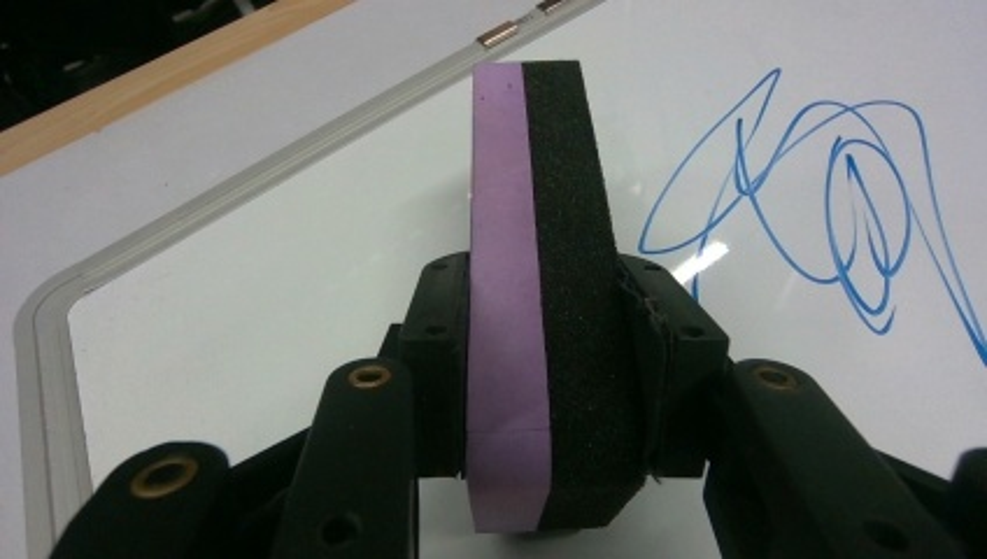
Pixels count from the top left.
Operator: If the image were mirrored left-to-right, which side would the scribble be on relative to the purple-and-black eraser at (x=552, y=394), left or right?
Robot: left
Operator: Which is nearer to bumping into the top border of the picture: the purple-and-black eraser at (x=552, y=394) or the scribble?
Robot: the scribble
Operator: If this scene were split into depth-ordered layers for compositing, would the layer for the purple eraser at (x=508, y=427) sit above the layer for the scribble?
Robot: yes
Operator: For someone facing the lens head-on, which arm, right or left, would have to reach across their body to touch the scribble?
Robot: right
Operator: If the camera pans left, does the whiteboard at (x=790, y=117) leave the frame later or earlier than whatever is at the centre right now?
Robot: earlier
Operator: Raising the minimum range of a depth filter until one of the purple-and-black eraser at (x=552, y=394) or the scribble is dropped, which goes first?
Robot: the purple-and-black eraser
